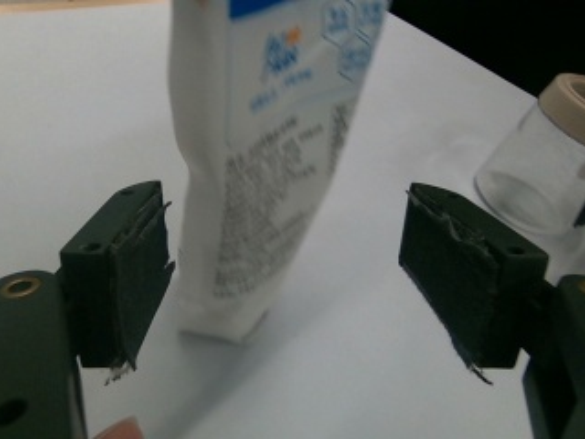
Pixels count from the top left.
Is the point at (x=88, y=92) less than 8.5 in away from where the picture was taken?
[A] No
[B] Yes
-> [A] No
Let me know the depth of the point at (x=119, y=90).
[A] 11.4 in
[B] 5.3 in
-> [A] 11.4 in
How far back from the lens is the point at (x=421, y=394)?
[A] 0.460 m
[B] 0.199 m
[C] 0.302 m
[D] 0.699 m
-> [B] 0.199 m
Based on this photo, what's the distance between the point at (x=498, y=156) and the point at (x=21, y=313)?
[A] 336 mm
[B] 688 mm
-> [A] 336 mm
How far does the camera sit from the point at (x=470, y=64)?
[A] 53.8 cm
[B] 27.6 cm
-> [A] 53.8 cm
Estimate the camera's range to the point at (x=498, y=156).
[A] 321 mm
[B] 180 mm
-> [A] 321 mm
